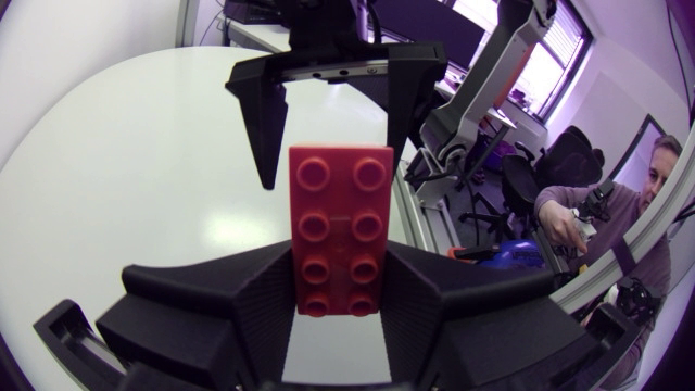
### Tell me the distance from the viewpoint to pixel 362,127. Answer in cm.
58.7 cm

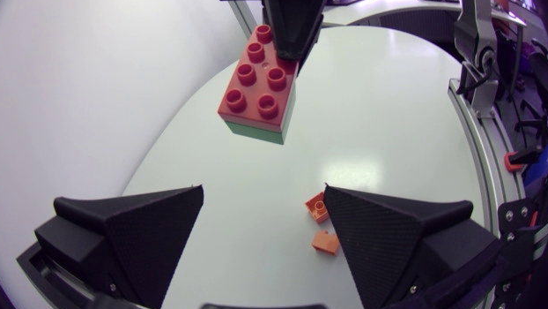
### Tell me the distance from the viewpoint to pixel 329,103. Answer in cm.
41.2 cm

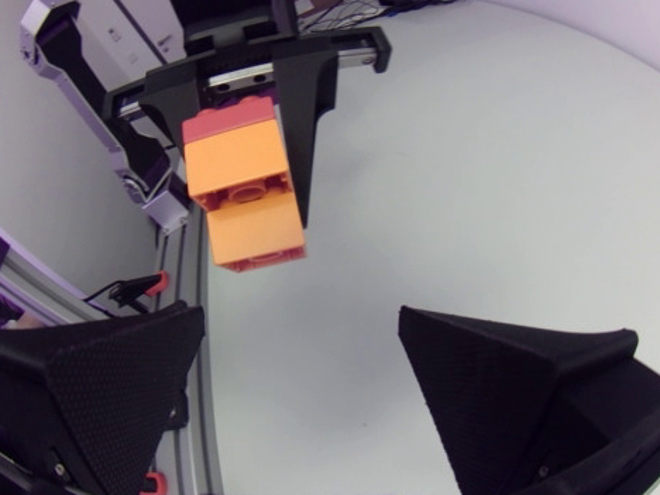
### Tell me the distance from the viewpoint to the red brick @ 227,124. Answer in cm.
9.4 cm

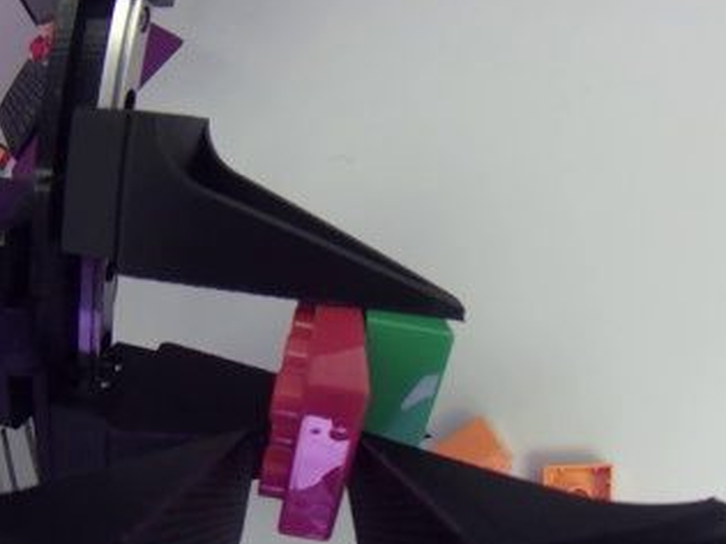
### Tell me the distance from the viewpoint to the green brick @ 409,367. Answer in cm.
11.0 cm

